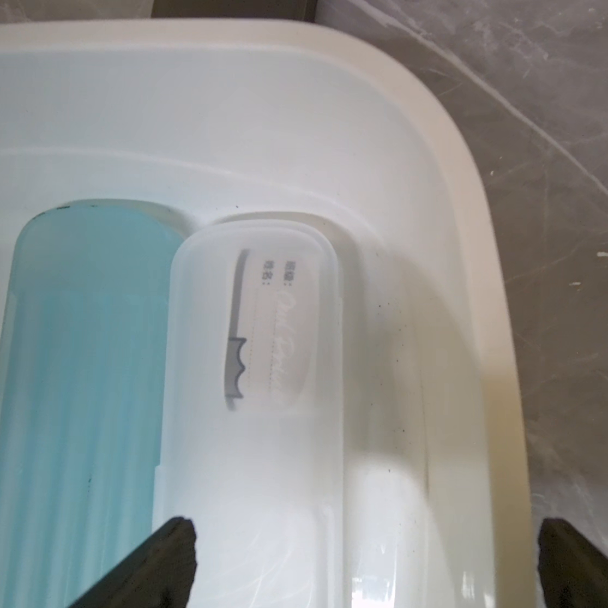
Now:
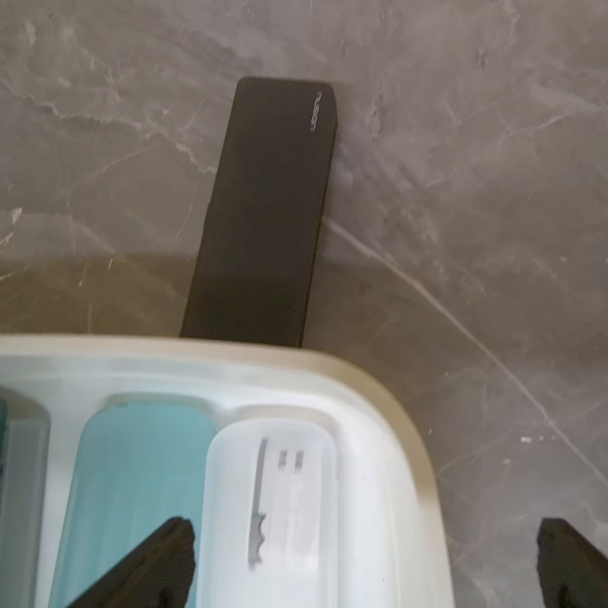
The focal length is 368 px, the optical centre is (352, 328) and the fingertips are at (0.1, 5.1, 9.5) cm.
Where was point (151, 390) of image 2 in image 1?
[104, 196]
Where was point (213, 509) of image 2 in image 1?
[180, 331]
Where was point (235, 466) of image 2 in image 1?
[207, 279]
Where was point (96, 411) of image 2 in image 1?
[35, 216]
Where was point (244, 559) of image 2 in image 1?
[219, 394]
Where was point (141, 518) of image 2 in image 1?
[91, 349]
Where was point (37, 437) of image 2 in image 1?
out of view
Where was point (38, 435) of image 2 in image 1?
out of view
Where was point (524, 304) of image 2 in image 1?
[606, 73]
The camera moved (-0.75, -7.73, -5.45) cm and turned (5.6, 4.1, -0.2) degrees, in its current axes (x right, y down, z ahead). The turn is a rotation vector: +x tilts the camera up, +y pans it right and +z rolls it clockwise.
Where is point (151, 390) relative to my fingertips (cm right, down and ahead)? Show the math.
In image 1: (104, 196)
Lens distortion: small
Without the rotation = (104, 196) rotated by (-5.6, -4.1, 0.2) degrees = (73, 229)
Shift in y = 229 − 390 = -161 px
Pixels from centre = 229 − 328 = -99 px
Depth = (focal length × move down − pixels from centre × move ahead) ÷ shift = (368 × (-7.73) − (-99) × (-5.45)) ÷ (-161) = (-2844.64 − 539.55) ÷ (-161) = -3384.19 ÷ (-161) = 21.0 cm
Right of the camera ≈ -11.5 cm
Down from the camera ≈ 3.3 cm
From the fingertips = (right, down, depth) − fingertips = (-11.5, 3.3, 21.0) − (0.1, 5.1, 9.5) = (-11.6, -1.8, 11.5) cm
Between the fingers? no
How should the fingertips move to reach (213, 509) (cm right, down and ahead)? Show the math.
In image 1: (180, 331)
Lens distortion: small, but non-square pixels can throw off triangulation
Depth by eye ≈ 20.8 cm
Right of the camera ≈ -7.9 cm
Down from the camera ≈ 9.6 cm
From the fingertips = (right, down, depth) − fingertips = (-7.9, 9.6, 20.8) − (0.1, 5.1, 9.5) = (-8.0, 4.5, 11.3) cm
Between the fingers? no
